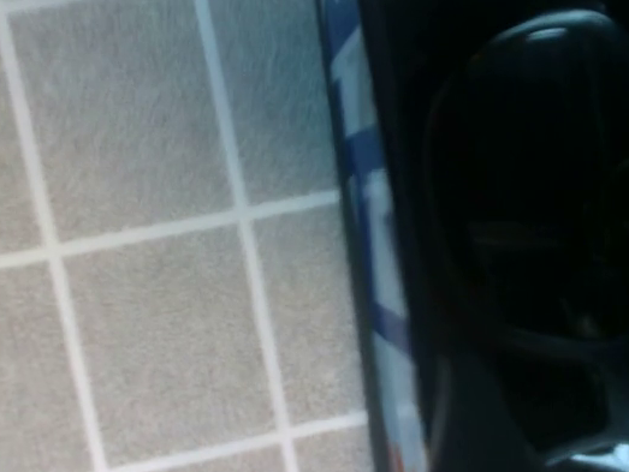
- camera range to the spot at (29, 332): 15.4 centimetres.
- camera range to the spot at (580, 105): 14.9 centimetres.
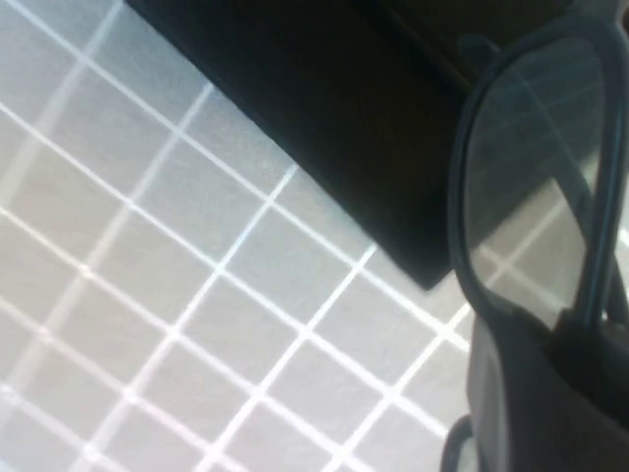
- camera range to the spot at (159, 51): 25.5 centimetres.
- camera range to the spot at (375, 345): 27.4 centimetres.
